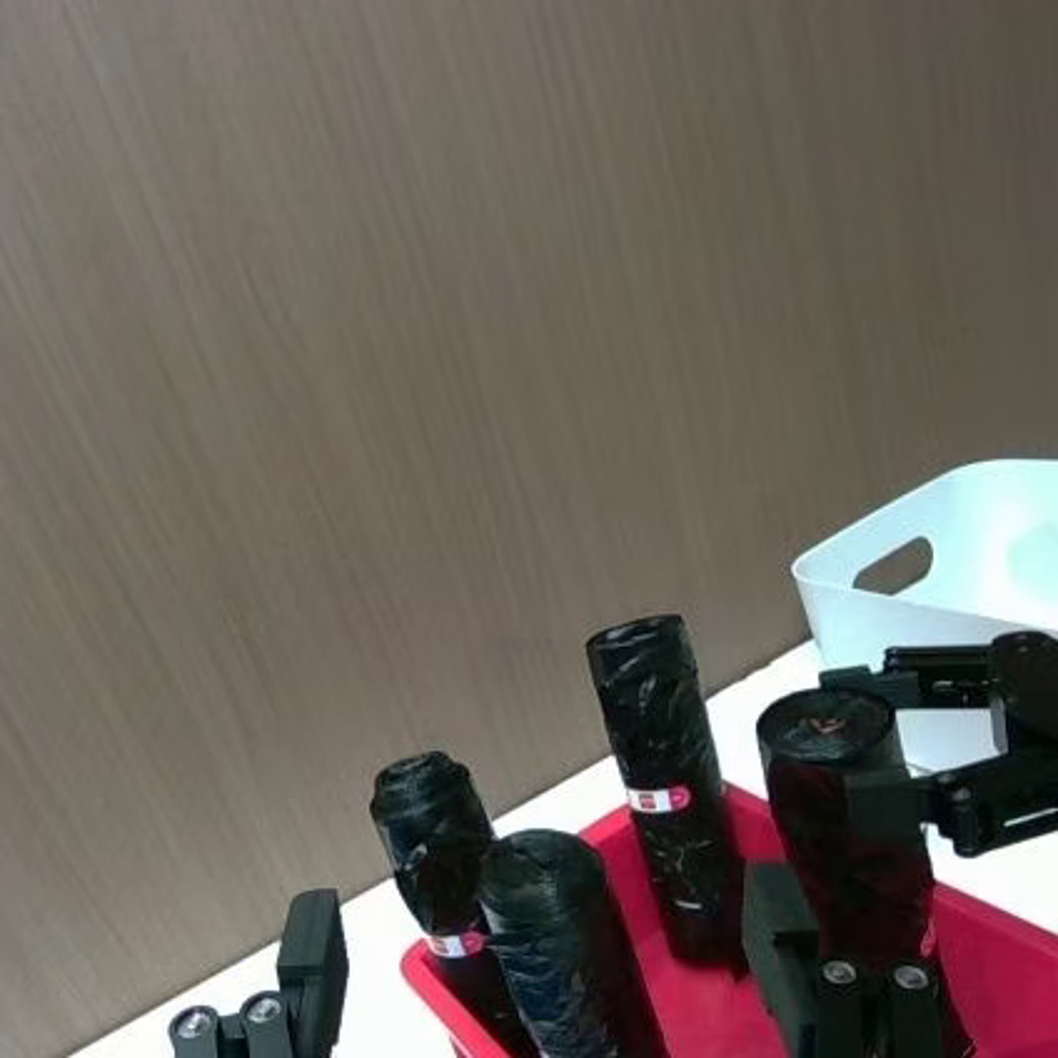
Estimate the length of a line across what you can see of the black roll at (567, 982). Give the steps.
Actual size: about 4.0 cm
Endpoints: (515, 1001), (635, 958)
Size in pixels = sqrt((635 - 515)^2 + (1001 - 958)^2) = 127 px
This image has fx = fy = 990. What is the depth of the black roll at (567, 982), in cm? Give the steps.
Depth = focal length * actual size / size in pixels = 990 * 4.0 / 127 = 31.2 cm
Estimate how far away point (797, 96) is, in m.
0.647
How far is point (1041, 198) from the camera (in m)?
0.767
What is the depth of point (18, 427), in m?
0.480
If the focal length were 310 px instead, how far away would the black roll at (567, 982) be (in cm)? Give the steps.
Depth = focal length * actual size / size in pixels = 310 * 4.0 / 127 = 9.8 cm
